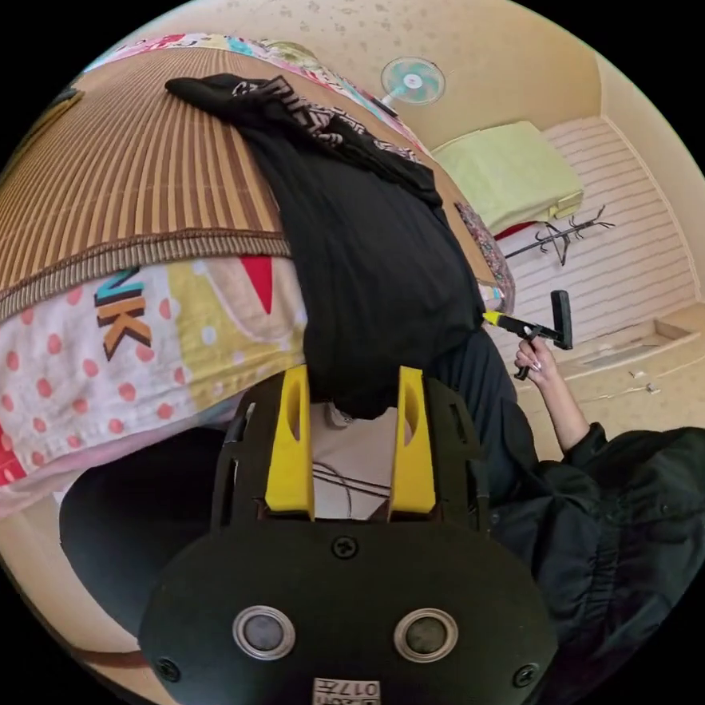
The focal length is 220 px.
What is the distance between the camera and pixel x=514, y=219?
1709 millimeters.
Tell me how far it is between pixel x=514, y=219 and pixel x=462, y=213.
1625 millimeters.
Is pixel x=313, y=283 farther from the camera than pixel x=386, y=319?
No.
Give the depth of pixel x=207, y=194 relative to the camera.
109 millimeters.
Give me the range from the camera to pixel x=193, y=304.
100 millimeters.
Looking at this photo, what's the depth of pixel x=340, y=531?
46 millimeters.
